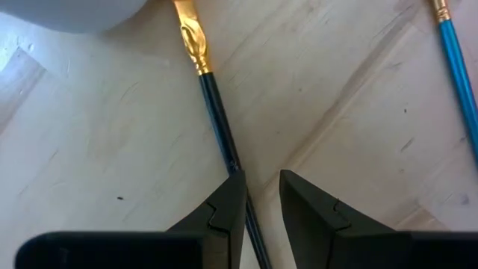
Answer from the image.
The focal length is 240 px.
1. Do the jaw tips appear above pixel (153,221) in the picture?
Yes.
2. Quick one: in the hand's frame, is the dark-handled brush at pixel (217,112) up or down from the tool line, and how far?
The up/down offset of the dark-handled brush at pixel (217,112) from the tool axis, in the gripper's own frame, is 2.5 cm up.
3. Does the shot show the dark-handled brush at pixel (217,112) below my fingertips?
No.
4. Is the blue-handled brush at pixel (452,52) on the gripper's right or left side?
Right.
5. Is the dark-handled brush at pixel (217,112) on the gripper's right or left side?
Left.
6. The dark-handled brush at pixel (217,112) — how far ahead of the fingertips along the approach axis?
The dark-handled brush at pixel (217,112) is 2.4 cm ahead.
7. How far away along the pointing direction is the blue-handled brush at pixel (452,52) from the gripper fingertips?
Close to 2.2 cm.
